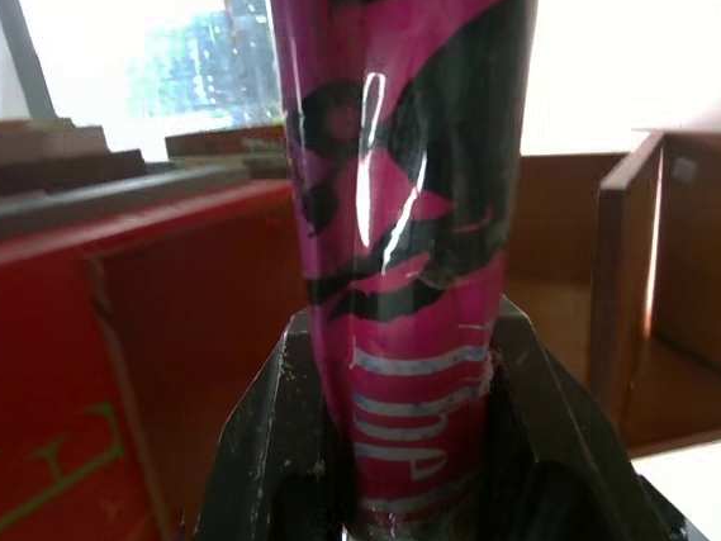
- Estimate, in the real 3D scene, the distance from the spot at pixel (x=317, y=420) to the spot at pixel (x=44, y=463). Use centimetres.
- 11.1 cm
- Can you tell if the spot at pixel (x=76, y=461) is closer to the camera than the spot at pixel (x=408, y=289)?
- No
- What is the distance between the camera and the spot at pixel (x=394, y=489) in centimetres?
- 6.2 cm
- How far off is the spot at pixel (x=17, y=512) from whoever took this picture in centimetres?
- 12.5 cm
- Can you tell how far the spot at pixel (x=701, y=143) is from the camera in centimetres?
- 29.5 cm
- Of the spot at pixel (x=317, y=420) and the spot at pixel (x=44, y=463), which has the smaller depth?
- The spot at pixel (x=317, y=420)
